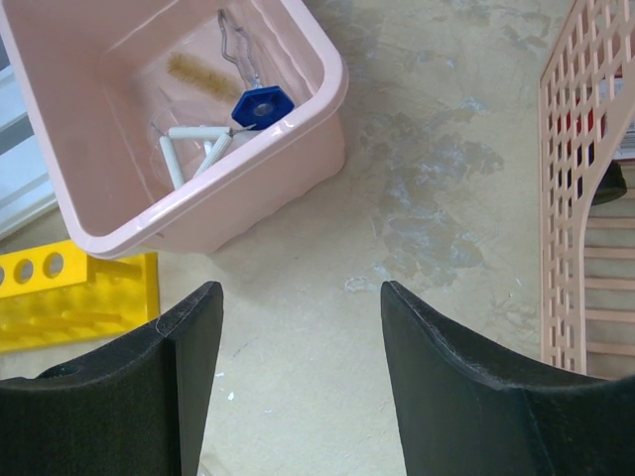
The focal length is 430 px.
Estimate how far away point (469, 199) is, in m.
0.363
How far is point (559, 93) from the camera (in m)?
0.310
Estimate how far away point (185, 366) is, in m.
0.101
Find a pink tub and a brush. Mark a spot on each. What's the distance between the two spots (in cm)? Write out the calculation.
Pink tub: pixel (88, 47), depth ≈ 43.9 cm
Brush: pixel (188, 68), depth ≈ 47.4 cm
Offset in the image plane ≈ 9.3 cm
Depth offset = 47.4 − 43.9 = 3.5 cm
Straight-line distance = √(offset in the image plane² + depth offset²) = √(9.3² + 3.5²) = 9.9 cm
